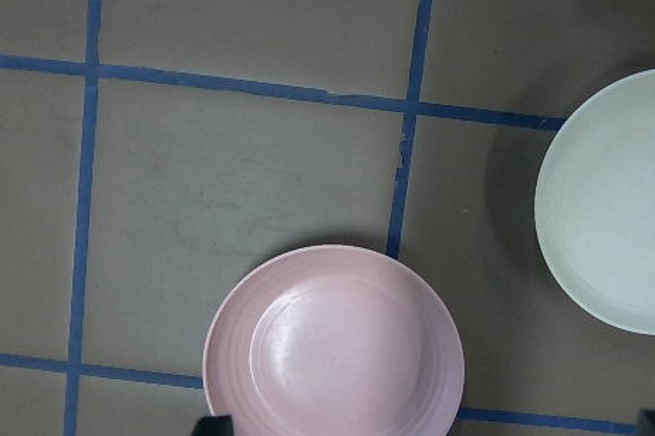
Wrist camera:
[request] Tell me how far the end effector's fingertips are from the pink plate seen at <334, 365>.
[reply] Around 15.2 inches
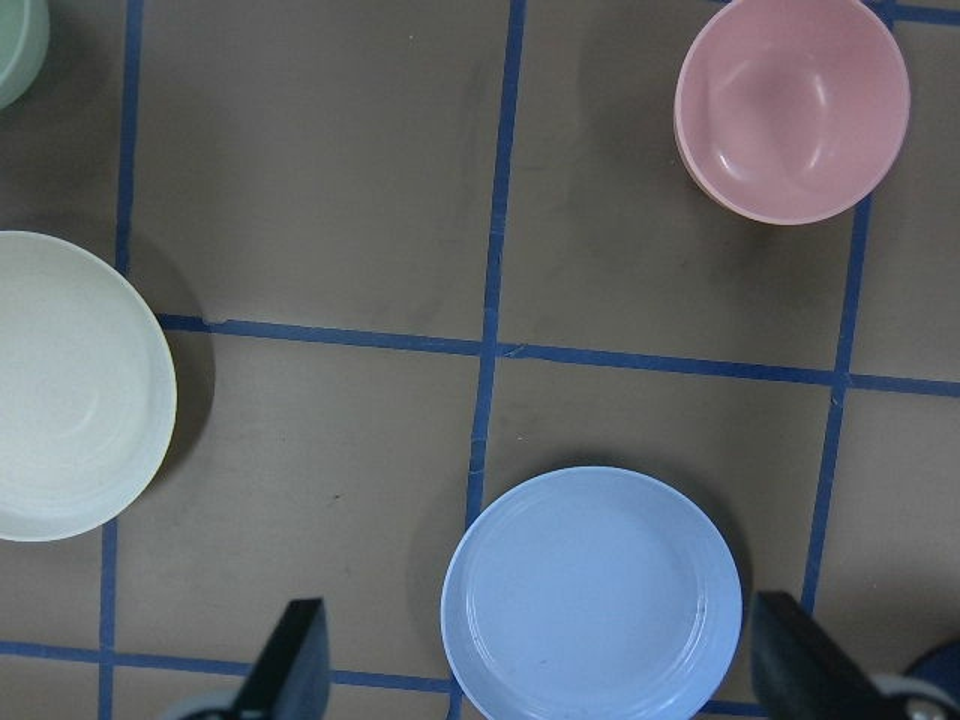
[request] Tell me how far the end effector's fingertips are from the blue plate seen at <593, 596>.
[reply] Around 13.6 inches
